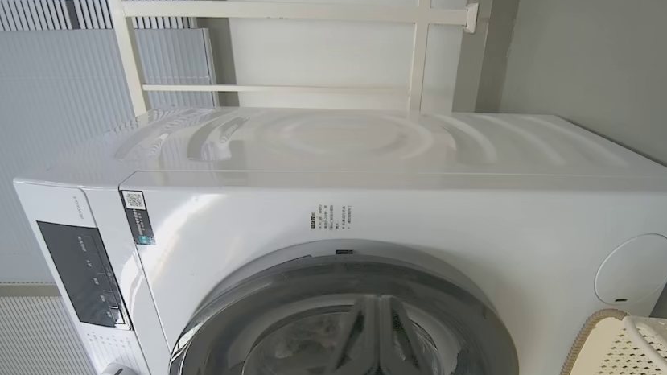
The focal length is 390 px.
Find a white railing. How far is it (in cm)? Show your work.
Location: (418, 15)
Edge pixels: (115, 34), (427, 34)
Span in the image = 427 − 115 = 312 px
Real span ≈ 78.9 cm
Distance = focal length × real span / span in the image = 390 × 78.9 / 312 = 98.6 cm
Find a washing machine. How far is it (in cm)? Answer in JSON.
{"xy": [225, 218], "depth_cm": 41.7}
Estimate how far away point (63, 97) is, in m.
1.096
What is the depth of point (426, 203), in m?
0.418
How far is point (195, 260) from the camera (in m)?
0.443
